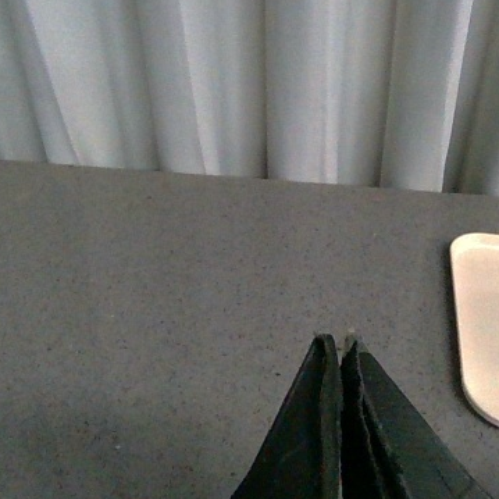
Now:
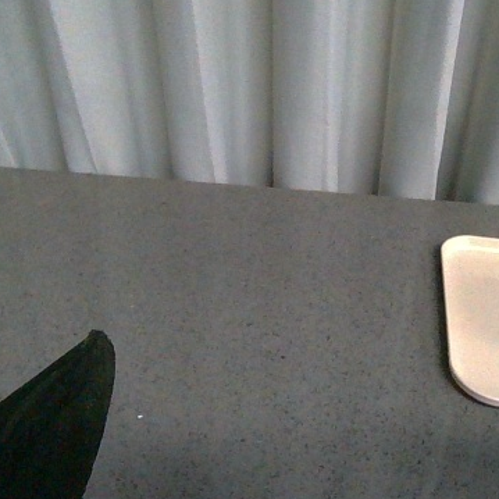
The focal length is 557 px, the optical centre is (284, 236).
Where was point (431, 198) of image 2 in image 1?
[438, 190]
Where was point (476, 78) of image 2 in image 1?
[487, 61]
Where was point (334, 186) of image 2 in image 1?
[333, 177]
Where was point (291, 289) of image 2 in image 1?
[287, 295]
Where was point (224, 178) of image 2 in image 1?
[215, 169]
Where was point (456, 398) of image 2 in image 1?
[470, 421]
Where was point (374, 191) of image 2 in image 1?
[376, 181]
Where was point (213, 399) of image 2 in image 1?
[200, 425]
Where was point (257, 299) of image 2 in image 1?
[250, 307]
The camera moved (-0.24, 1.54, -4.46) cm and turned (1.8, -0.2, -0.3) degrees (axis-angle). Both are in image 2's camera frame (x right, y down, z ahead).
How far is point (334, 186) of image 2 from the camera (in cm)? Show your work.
Same point in image 1: (333, 177)
Lens distortion: small
Without the rotation = (333, 177) rotated by (-1.8, 0.2, 0.3) degrees = (335, 195)
Shift in y = 195 - 186 = 9 px, too small to triangulate
Depth: about 69.8 cm
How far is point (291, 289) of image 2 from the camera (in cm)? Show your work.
Same point in image 1: (287, 295)
Lens distortion: small
Without the rotation = (287, 295) rotated by (-1.8, 0.2, 0.3) degrees = (289, 313)
Shift in y = 313 - 289 = 24 px
Pixels from centre = 313 - 236 = 77 px
Depth = (focal length * move down - pixels from centre * move ahead) / shift = (557 * 1.54 - 77 * (-4.46)) / 24 = (857.78 - (-343.42)) / 24 = 1201.2 / 24 = 50.1 cm
